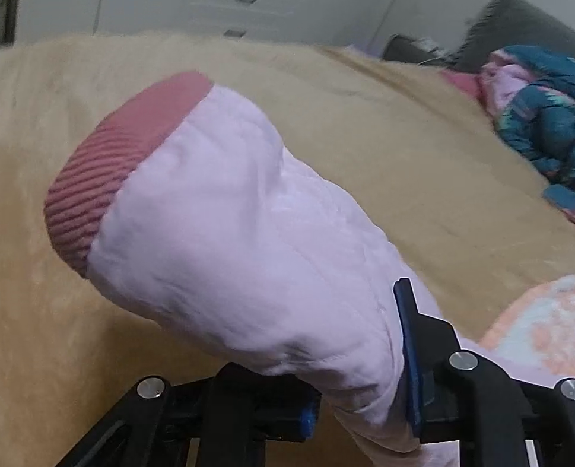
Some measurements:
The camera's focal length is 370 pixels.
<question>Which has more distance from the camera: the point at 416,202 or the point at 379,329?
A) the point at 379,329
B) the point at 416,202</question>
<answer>B</answer>
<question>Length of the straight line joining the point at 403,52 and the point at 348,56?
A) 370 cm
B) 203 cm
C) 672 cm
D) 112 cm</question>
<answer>D</answer>
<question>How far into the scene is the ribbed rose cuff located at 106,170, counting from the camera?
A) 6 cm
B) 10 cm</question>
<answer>A</answer>
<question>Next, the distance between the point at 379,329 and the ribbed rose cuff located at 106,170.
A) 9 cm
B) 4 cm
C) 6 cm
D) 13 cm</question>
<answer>C</answer>
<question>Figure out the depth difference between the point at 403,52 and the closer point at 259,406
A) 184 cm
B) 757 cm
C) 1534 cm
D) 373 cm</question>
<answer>A</answer>
